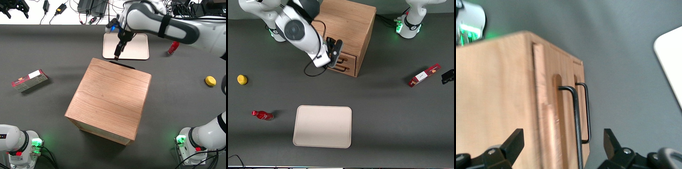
What's the distance from my viewpoint to the black metal bar handle at column 576, row 119 in inches? Roughly is fine. Use a full sentence.
Answer: The black metal bar handle at column 576, row 119 is at a depth of 10 inches.
What's the distance from my viewpoint to the point at column 476, row 85 in inches? Roughly is fine. Use a full sentence.
Answer: The point at column 476, row 85 is at a depth of 10 inches.
What's the distance from my viewpoint to the point at column 514, row 72 in inches? Roughly is fine. Use a full sentence.
Answer: The point at column 514, row 72 is at a depth of 9 inches.
What's the distance from my viewpoint to the point at column 635, row 99 in inches? Roughly is fine. Use a full sentence.
Answer: The point at column 635, row 99 is at a depth of 17 inches.
What's the distance from my viewpoint to the point at column 491, row 91 in inches? Roughly is fine. Use a full sentence.
Answer: The point at column 491, row 91 is at a depth of 9 inches.
What's the distance from my viewpoint to the point at column 633, row 72 in inches? Roughly is fine. Use a full sentence.
Answer: The point at column 633, row 72 is at a depth of 17 inches.
Let me know whether the point at column 524, row 138 is farther from the camera than 10 inches. Reply YES or NO.
Answer: NO
Guess how far the point at column 590, row 49 is from the lens. In inches, please. Roughly is fine. Use a full sentence.
Answer: Along the camera's viewing axis, the point at column 590, row 49 is 19 inches out.
